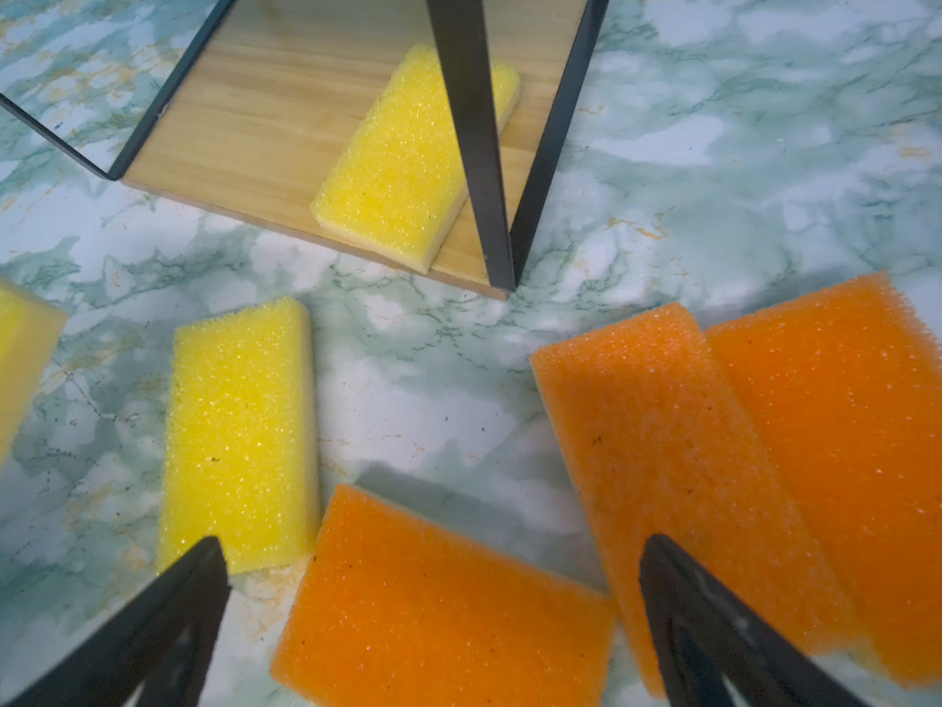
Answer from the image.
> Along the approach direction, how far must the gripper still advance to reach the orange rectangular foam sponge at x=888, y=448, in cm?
4.8 centimetres
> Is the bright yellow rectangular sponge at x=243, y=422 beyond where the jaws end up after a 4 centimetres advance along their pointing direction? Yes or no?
yes
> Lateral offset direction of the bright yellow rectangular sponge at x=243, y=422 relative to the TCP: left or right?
left
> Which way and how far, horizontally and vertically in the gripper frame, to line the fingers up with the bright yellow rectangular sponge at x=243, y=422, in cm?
left 8.8 centimetres, down 4.7 centimetres
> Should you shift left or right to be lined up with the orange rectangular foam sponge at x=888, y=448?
right
